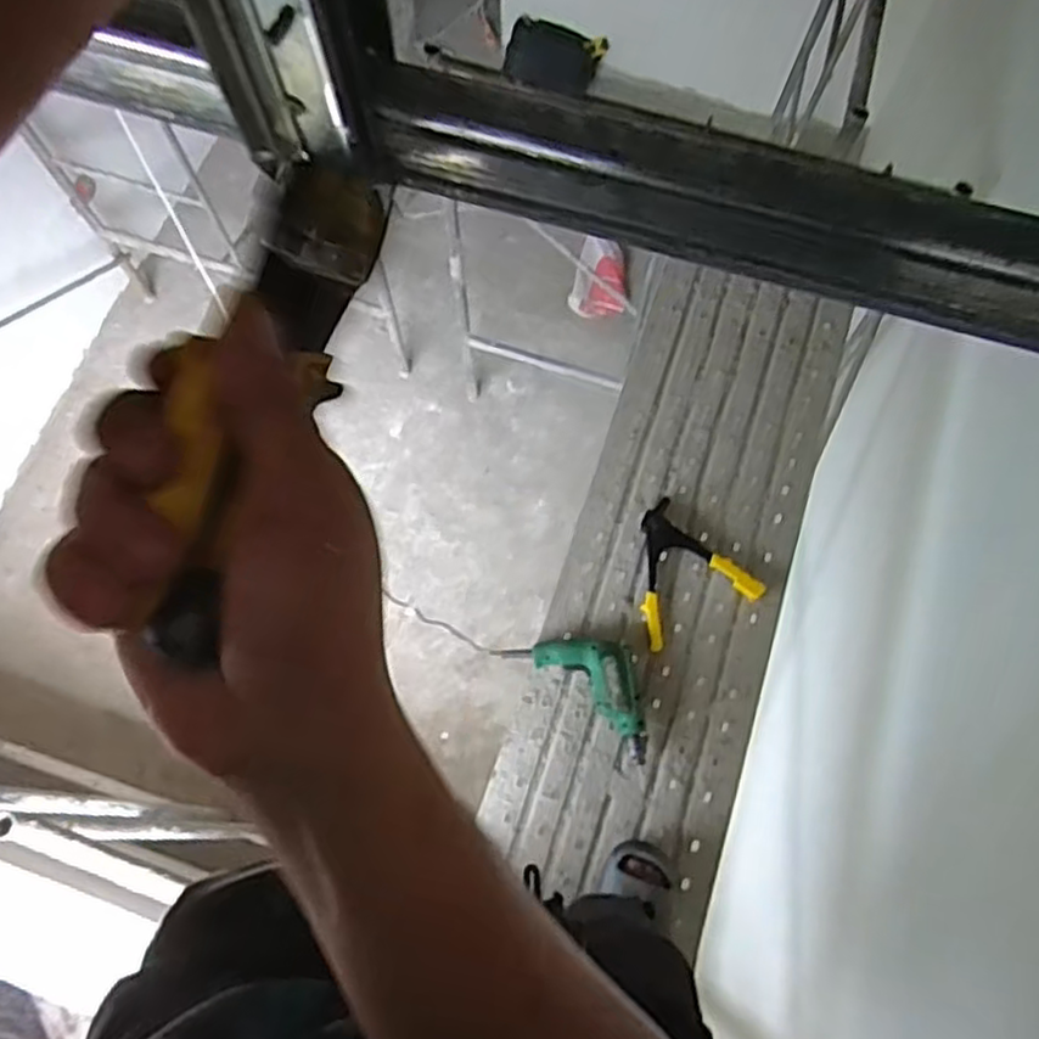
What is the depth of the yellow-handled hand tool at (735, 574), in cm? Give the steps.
Opposite edges: (660, 498), (659, 653)
Physical size across the line of sight: about 26.0 cm
Size in pixels = sqrt((660 - 659)^2 + (653 - 498)^2) = 155 px
Focal length: about 830 px
Distance from the camera = focal length * physical size / size in pixels = 830 * 26.0 / 155 = 139.2 cm
